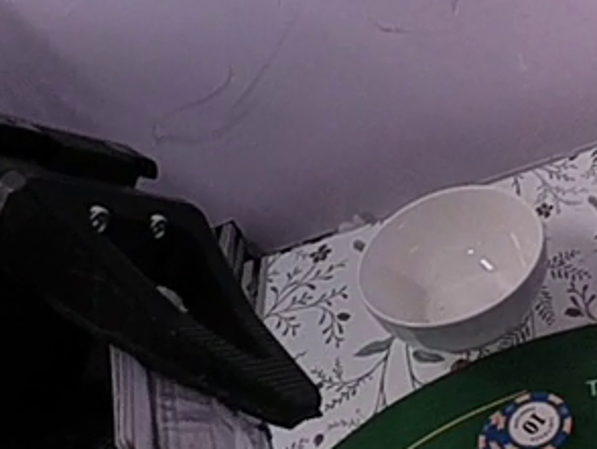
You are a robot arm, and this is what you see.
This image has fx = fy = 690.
1. is the surface at (478, 263) closer than 9 in to the camera
Reply YES or NO.
NO
2. how far away is the surface at (63, 157) from the surface at (281, 27)
15.6 in
3. If I drew a straight line from the surface at (478, 263) to the surface at (368, 17), how long would it be?
8.5 in
4. how far between the surface at (130, 191) and the surface at (453, 364)
12.1 in
